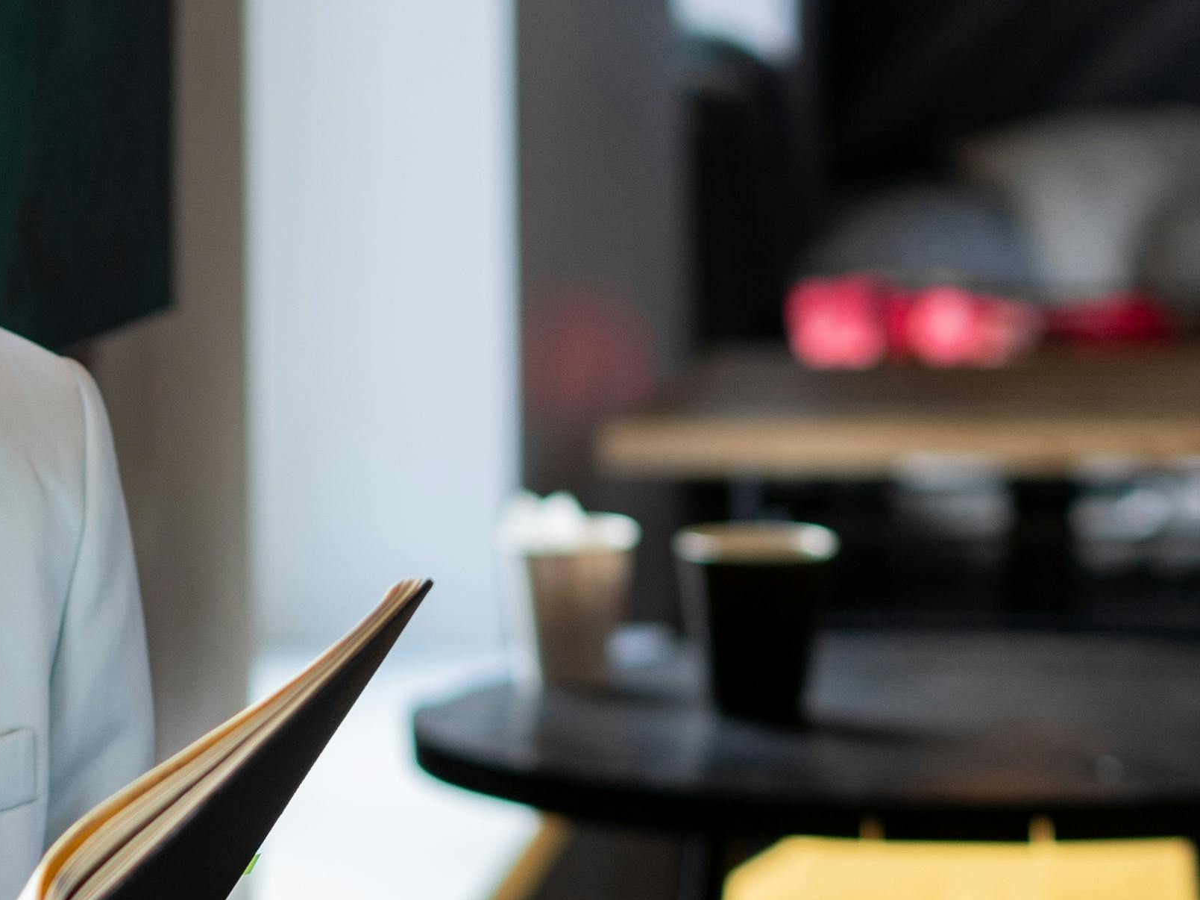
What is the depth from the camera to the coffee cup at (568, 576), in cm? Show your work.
Opposite edges: (568, 494), (568, 684)
True size across the view: about 13.7 cm
Apparent size = 684 - 494 = 190 px
Focal length: about 4220 px
Distance = focal length * true size / apparent size = 4220 * 13.7 / 190 = 304.3 cm
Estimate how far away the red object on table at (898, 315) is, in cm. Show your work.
Opposite edges: (783, 320), (1044, 320)
True size across the view: about 37.4 cm
Apparent size = 1044 - 783 = 261 px
Distance = focal length * true size / apparent size = 4220 * 37.4 / 261 = 604.7 cm
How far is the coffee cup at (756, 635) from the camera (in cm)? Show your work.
Opposite edges: (759, 519), (759, 723)
True size across the view: about 14.1 cm
Apparent size = 723 - 519 = 204 px
Distance = focal length * true size / apparent size = 4220 * 14.1 / 204 = 291.7 cm
